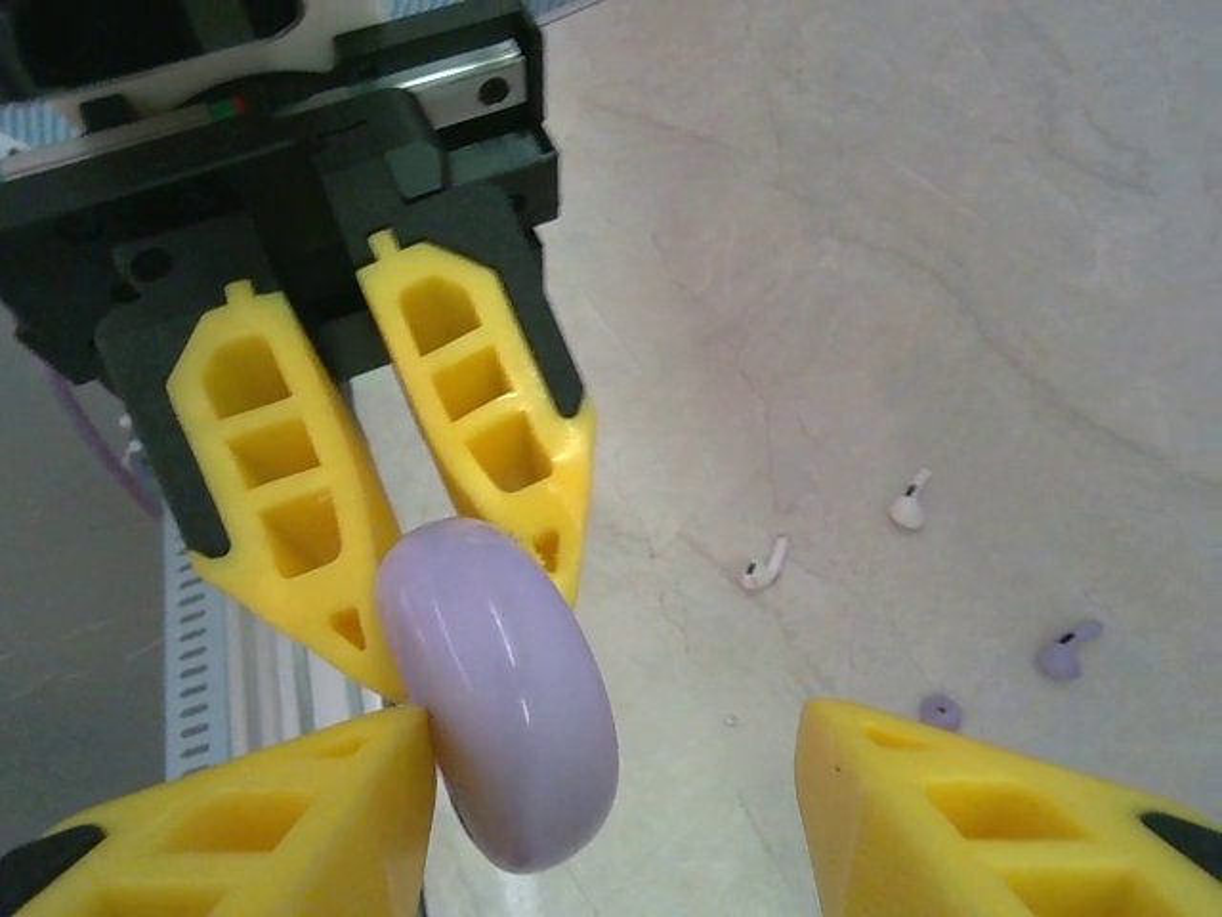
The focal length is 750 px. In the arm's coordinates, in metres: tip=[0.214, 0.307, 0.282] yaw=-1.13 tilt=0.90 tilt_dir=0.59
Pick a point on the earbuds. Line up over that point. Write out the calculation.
Earbuds: at (911, 501)
Spot straight below the gripper: (614, 744)
Offset right in the picture: about 0.098 m
Offset up in the picture: about 0.123 m
Picture right, in the arm's axes = (cos(yaw), sin(yaw)) = (cos(-1.13), sin(-1.13)) = (0.427, -0.904)
Picture up, in the arm's axes = (-sin(yaw), cos(yaw)) = (0.904, 0.427)
Move = offset right * picture right + offset up * picture up = 0.098 * (0.427, -0.904) + 0.123 * (0.904, 0.427) = (0.153, -0.036) m
New position = tip + move = (0.214, 0.307) + (0.153, -0.036) = (0.367, 0.271) m
Length of the move = sqrt(0.153^2 + (-0.036)^2) = 0.157 m
Lined up to begin with (within 0.02 m)? 0.157 >= 0.02, so no
